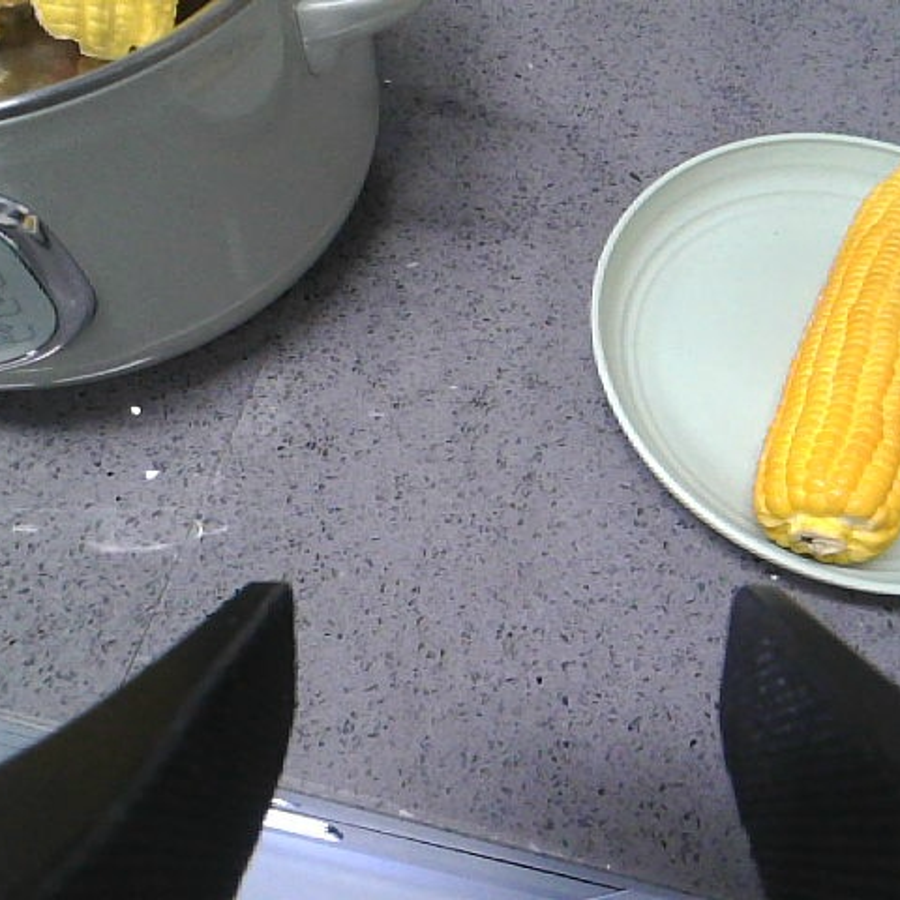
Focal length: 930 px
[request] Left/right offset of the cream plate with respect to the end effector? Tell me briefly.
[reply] Roughly 8.0 centimeters to the right for the cream plate.
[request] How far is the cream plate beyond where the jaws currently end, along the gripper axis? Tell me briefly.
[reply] Around 26.6 centimeters to go.
